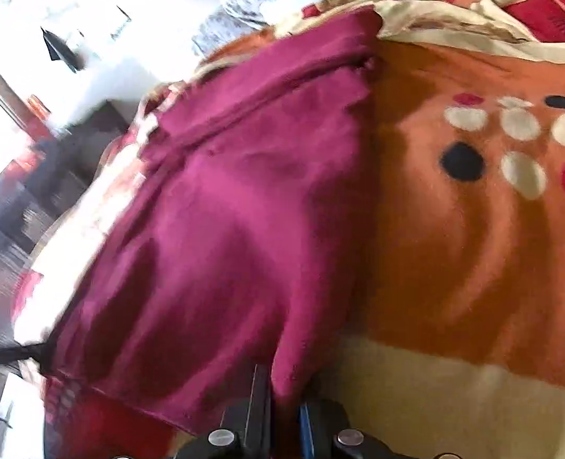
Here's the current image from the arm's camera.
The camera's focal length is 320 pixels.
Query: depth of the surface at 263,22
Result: Estimated at 39.0 in.
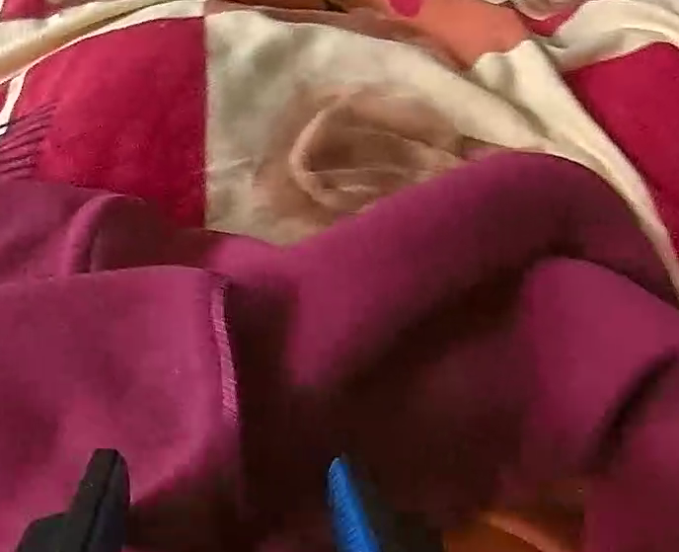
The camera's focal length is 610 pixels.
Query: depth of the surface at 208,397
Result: Estimated at 5.2 in.
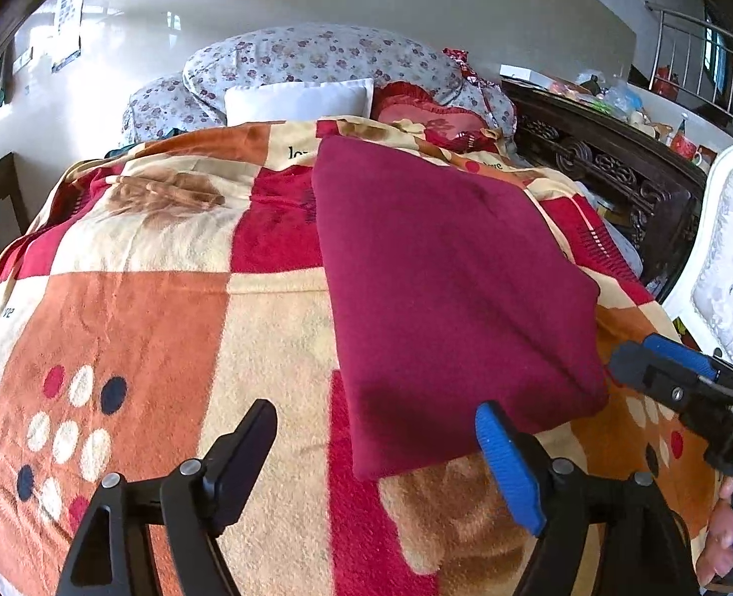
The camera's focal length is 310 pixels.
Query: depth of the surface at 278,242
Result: Estimated at 10.2 in.
